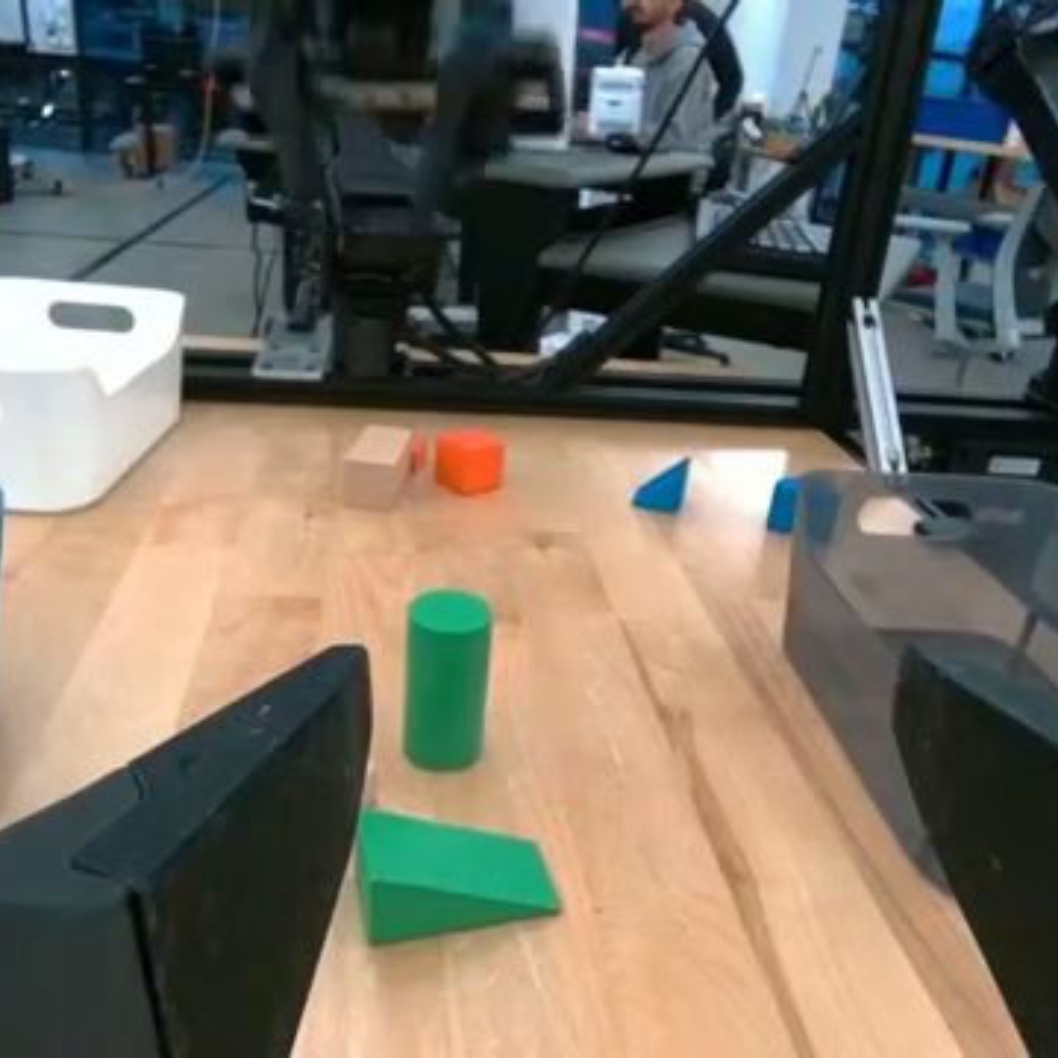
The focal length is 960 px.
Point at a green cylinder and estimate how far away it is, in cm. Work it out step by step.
Pixel: (448, 677)
Edges: (444, 769), (450, 590)
Size in the image = √((450 − 444)² + (769 − 590)²) = 179 px
Actual size ≈ 6.5 cm
Depth = focal length × actual size / size in the image = 960 × 6.5 / 179 = 34.9 cm
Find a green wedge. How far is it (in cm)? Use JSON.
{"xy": [454, 865], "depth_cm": 28.4}
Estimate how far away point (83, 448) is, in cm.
48.7
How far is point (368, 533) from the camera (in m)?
0.515
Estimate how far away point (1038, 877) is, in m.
0.080
